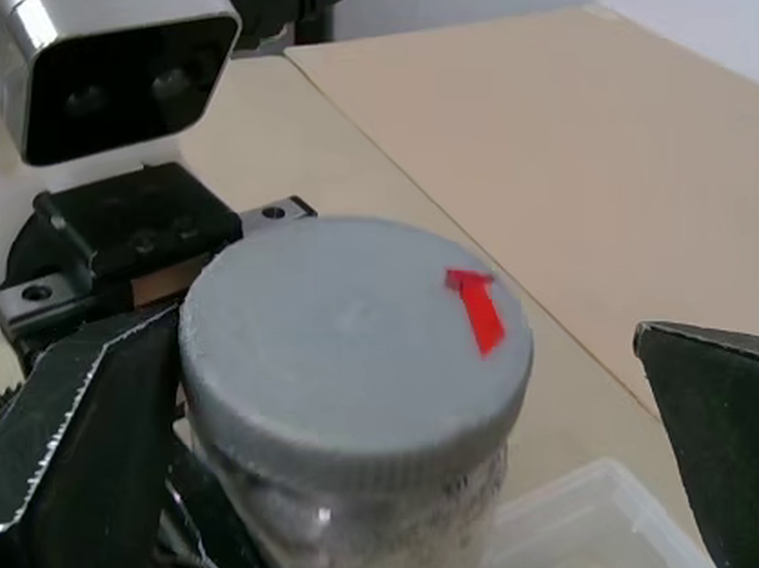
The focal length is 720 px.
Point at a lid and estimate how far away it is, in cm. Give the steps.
Position in the image: (480, 311)
Edge pixels: (182, 354), (531, 354)
Size in pixels = 531 - 182 = 349 px
Actual size ≈ 4.6 cm
Distance = focal length · actual size / size in pixels = 720 · 4.6 / 349 = 9.5 cm
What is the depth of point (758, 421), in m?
0.076
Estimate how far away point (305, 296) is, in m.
0.100
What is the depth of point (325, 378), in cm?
8.9
